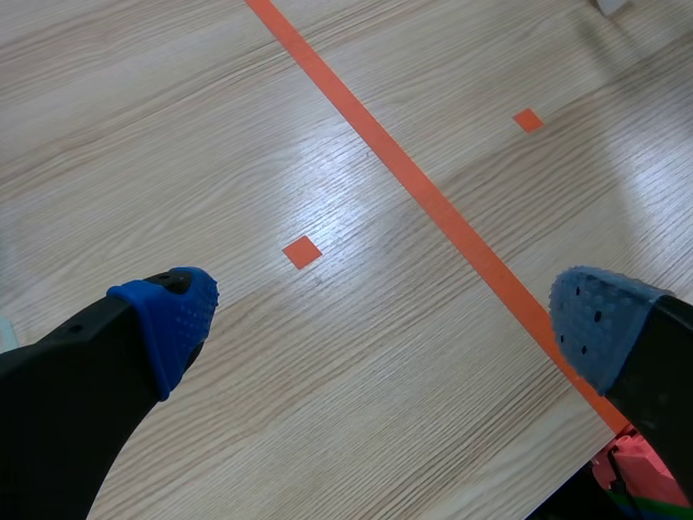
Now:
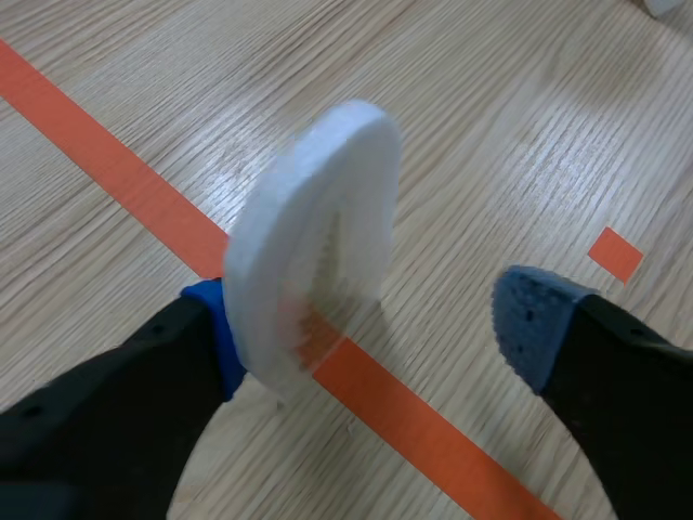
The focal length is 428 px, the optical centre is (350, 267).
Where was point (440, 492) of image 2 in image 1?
[396, 178]
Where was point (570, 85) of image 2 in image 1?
[533, 26]
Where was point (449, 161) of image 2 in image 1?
[449, 49]
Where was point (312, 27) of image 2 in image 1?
out of view
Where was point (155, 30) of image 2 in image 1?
out of view
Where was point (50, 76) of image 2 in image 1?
out of view
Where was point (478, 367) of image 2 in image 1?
[432, 136]
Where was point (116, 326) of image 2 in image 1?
[266, 83]
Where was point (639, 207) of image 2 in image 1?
[549, 90]
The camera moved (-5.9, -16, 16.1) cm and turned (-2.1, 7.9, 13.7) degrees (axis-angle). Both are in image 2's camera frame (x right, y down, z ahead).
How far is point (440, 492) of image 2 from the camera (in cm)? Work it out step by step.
In image 1: (396, 178)
Lens distortion: small
Without the rotation = (396, 178) rotated by (2.1, -7.9, -13.7) degrees = (313, 160)
Parallax in y = 160 − 492 = -332 px
Pixels from centre = 160 − 267 = -107 px
Depth = (focal length × move down − pixels from centre × move ahead) ÷ parallax = (428 × (-16) − (-107) × 16.1) ÷ (-332) = (-6848 − (-1722.7)) ÷ (-332) = -5125.3 ÷ (-332) = 15.4 cm
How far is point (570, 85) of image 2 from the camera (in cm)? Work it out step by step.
In image 1: (533, 26)
Lens distortion: small
Without the rotation = (533, 26) rotated by (2.1, -7.9, -13.7) degrees = (409, -14)
Parallax in x = 409 − 570 = -161 px
Pixels from centre = 409 − 350 = 59 px
Depth = (focal length × move right − pixels from centre × move ahead) ÷ parallax = (428 × (-5.9) − 59 × 16.1) ÷ (-161) = (-2525.2 − 949.9) ÷ (-161) = -3475.1 ÷ (-161) = 21.6 cm
